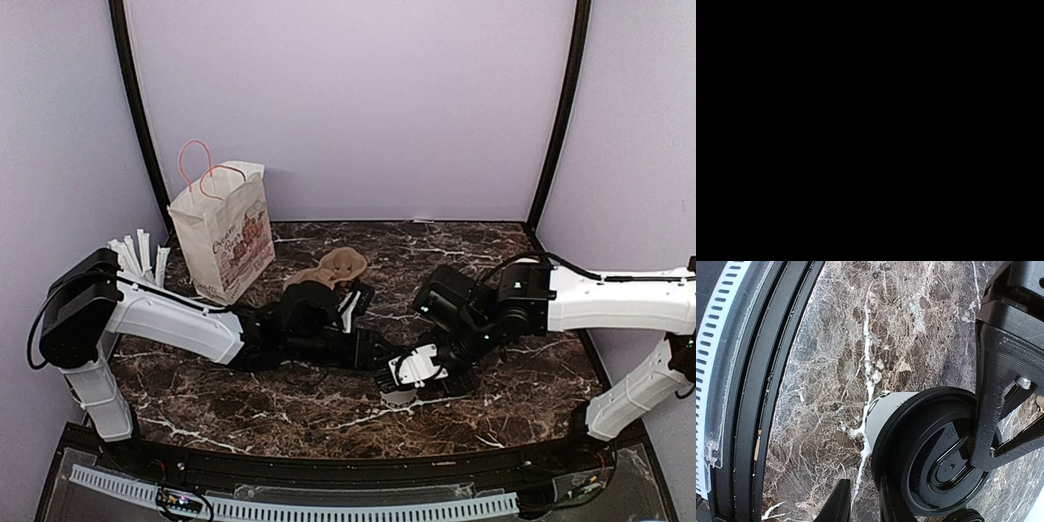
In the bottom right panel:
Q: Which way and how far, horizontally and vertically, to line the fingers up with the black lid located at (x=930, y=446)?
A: Right by 3.2 cm, then up by 2.5 cm.
